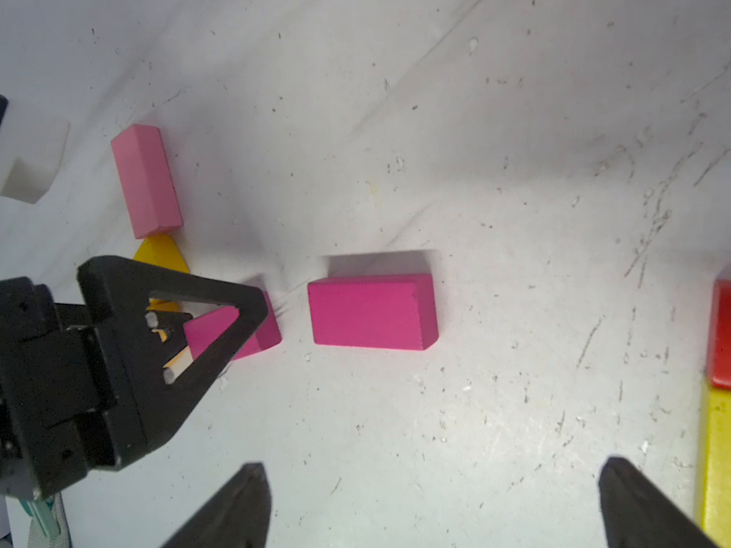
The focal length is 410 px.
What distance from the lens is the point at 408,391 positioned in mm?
199

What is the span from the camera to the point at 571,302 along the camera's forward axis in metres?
0.148

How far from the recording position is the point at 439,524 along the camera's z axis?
20.1 cm

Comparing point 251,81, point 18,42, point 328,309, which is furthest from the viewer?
point 18,42

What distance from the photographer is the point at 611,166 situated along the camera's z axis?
0.133 metres

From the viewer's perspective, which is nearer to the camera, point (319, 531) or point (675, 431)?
point (675, 431)

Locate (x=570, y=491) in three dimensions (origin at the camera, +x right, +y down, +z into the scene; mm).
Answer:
(84, 82, 161)

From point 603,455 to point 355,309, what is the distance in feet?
0.378

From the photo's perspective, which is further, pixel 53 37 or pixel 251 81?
pixel 53 37

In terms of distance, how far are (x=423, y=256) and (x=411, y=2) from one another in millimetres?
101

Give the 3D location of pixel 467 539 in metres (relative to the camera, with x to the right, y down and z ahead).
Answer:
(0.049, 0.115, 0.193)

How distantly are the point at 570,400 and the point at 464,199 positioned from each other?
8.6 cm

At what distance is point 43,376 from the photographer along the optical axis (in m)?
0.166

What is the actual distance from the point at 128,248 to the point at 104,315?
16.2 cm

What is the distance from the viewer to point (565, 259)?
147 millimetres

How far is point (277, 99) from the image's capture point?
21.9 cm

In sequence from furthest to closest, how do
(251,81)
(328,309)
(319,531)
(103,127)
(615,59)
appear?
(103,127) → (319,531) → (251,81) → (328,309) → (615,59)

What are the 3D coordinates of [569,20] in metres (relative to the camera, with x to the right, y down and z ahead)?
(0.073, -0.085, 0.133)

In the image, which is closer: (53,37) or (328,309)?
(328,309)

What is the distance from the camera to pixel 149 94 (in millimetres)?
281

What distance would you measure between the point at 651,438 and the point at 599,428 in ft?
0.058

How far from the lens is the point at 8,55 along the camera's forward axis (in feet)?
1.258

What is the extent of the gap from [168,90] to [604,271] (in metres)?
0.264
